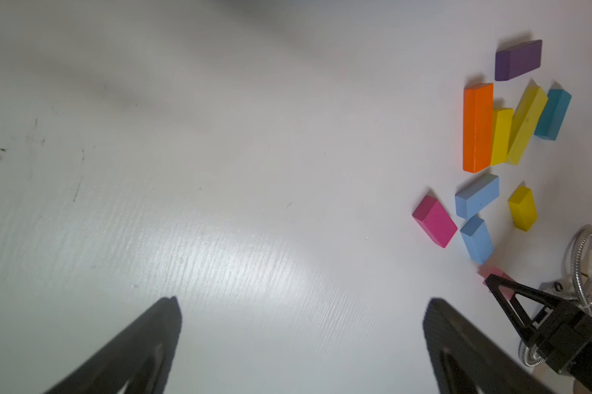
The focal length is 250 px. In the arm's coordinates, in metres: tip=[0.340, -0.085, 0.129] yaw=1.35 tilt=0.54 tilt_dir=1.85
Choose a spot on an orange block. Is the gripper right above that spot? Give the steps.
Orange block: at (479, 95)
Where the gripper would land: (234, 207)
Error right in the image: about 0.252 m
Error up in the image: about 0.079 m
Image right, in the arm's axes = (cos(yaw), sin(yaw)) = (cos(1.35), sin(1.35)) = (0.219, 0.976)
Image up, in the arm's axes = (-sin(yaw), cos(yaw)) = (-0.976, 0.219)
Move = error right * image right + error up * image up = 0.252 * (0.219, 0.976) + 0.079 * (-0.976, 0.219) = (-0.022, 0.263) m
New position = tip + move = (0.340, -0.085) + (-0.022, 0.263) = (0.318, 0.178) m
Distance to move = sqrt((-0.022)^2 + 0.263^2) = 0.264 m
Lined up (within 0.02 m)? 0.264 >= 0.02, so no
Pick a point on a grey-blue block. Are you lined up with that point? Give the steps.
Grey-blue block: at (481, 191)
Where the gripper would land: (234, 207)
Error right in the image: about 0.285 m
Error up in the image: about -0.024 m (measured parallel to the ground, though from here the point appears above the landing spot)
Image right, in the arm's axes = (cos(yaw), sin(yaw)) = (cos(1.35), sin(1.35)) = (0.219, 0.976)
Image up, in the arm's axes = (-sin(yaw), cos(yaw)) = (-0.976, 0.219)
Move = error right * image right + error up * image up = 0.285 * (0.219, 0.976) + (-0.024) * (-0.976, 0.219) = (0.086, 0.273) m
New position = tip + move = (0.340, -0.085) + (0.086, 0.273) = (0.426, 0.188) m
Distance to move = sqrt(0.086^2 + 0.273^2) = 0.286 m
Lined up (within 0.02 m)? 0.286 >= 0.02, so no
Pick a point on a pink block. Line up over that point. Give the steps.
Pink block: at (431, 214)
Where the gripper would land: (234, 207)
Error right in the image: about 0.203 m
Error up in the image: about -0.037 m
Image right, in the arm's axes = (cos(yaw), sin(yaw)) = (cos(1.35), sin(1.35)) = (0.219, 0.976)
Image up, in the arm's axes = (-sin(yaw), cos(yaw)) = (-0.976, 0.219)
Move = error right * image right + error up * image up = 0.203 * (0.219, 0.976) + (-0.037) * (-0.976, 0.219) = (0.081, 0.190) m
New position = tip + move = (0.340, -0.085) + (0.081, 0.190) = (0.421, 0.105) m
Distance to move = sqrt(0.081^2 + 0.190^2) = 0.207 m
Already lined up (within 0.02 m)? 0.207 >= 0.02, so no
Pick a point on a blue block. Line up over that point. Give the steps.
Blue block: at (559, 98)
Where the gripper would land: (234, 207)
Error right in the image: about 0.420 m
Error up in the image: about 0.078 m
Image right, in the arm's axes = (cos(yaw), sin(yaw)) = (cos(1.35), sin(1.35)) = (0.219, 0.976)
Image up, in the arm's axes = (-sin(yaw), cos(yaw)) = (-0.976, 0.219)
Move = error right * image right + error up * image up = 0.420 * (0.219, 0.976) + 0.078 * (-0.976, 0.219) = (0.016, 0.427) m
New position = tip + move = (0.340, -0.085) + (0.016, 0.427) = (0.356, 0.342) m
Distance to move = sqrt(0.016^2 + 0.427^2) = 0.427 m
Already lined up (within 0.02 m)? 0.427 >= 0.02, so no
